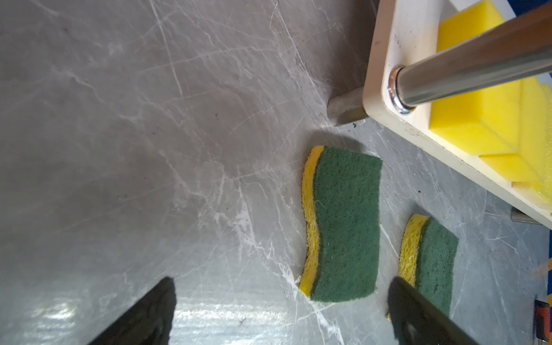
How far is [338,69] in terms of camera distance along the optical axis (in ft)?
0.674

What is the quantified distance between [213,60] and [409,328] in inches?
6.79

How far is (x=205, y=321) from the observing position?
5.96 inches

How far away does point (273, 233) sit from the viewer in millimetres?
175

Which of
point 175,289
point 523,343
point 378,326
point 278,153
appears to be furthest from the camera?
point 523,343

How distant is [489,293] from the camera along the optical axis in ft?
1.155

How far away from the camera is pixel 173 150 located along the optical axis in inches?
5.59

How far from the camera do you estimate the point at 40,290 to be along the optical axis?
0.115 meters

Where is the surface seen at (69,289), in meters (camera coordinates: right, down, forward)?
(-0.107, 0.057, 0.120)

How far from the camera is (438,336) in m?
0.068

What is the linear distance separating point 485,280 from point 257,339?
39.2 cm

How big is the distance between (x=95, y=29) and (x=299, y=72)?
0.135 metres

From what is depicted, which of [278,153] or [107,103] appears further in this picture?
[278,153]

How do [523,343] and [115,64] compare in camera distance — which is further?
[523,343]

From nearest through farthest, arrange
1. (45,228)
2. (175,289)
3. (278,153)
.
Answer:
(45,228) → (175,289) → (278,153)

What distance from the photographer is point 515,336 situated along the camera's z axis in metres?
0.401

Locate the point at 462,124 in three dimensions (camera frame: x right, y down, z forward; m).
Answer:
(0.124, -0.030, 0.142)

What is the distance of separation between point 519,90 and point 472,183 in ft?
0.693

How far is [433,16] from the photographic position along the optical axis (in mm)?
164

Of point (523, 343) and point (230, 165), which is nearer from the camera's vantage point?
point (230, 165)

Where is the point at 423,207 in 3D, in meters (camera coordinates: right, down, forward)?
(0.182, 0.040, 0.268)

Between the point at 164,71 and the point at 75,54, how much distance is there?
4.2 centimetres

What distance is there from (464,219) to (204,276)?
366 mm
